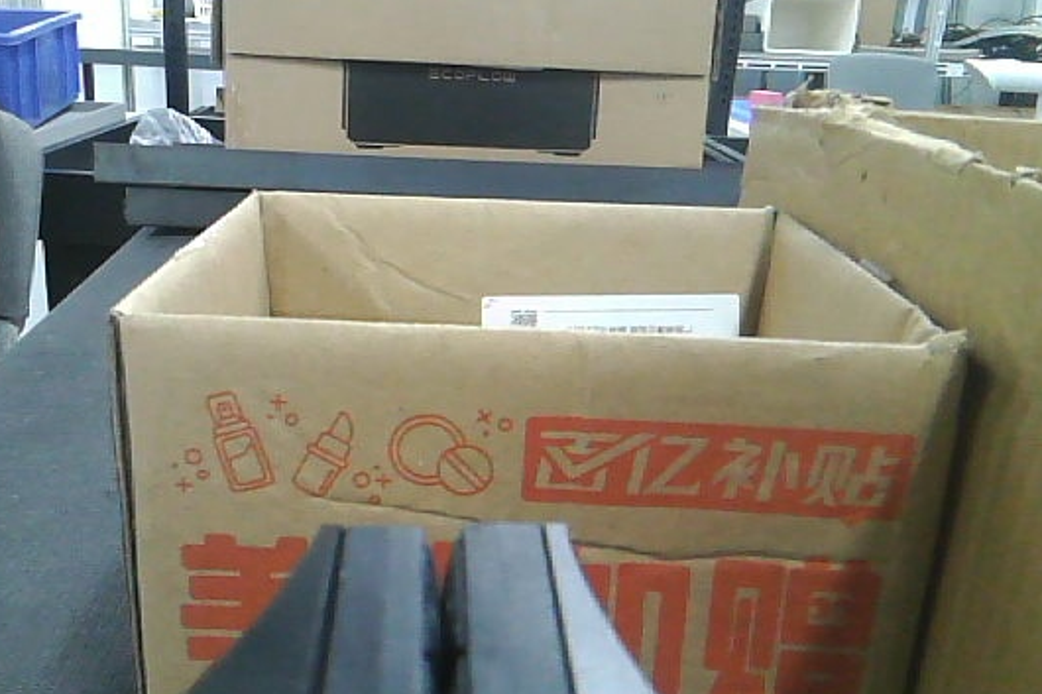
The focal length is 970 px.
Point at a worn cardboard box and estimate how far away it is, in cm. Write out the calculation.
Location: (457, 40)
Endpoints: (224, 28), (711, 50)
Size in pixels = √((711 - 224)² + (50 - 28)²) = 487 px
Real size ≈ 46.0 cm
Distance from the camera = focal length × real size / size in pixels = 970 × 46.0 / 487 = 91.6 cm
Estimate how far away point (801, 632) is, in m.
0.239
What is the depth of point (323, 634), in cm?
8.2
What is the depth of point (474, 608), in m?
0.085
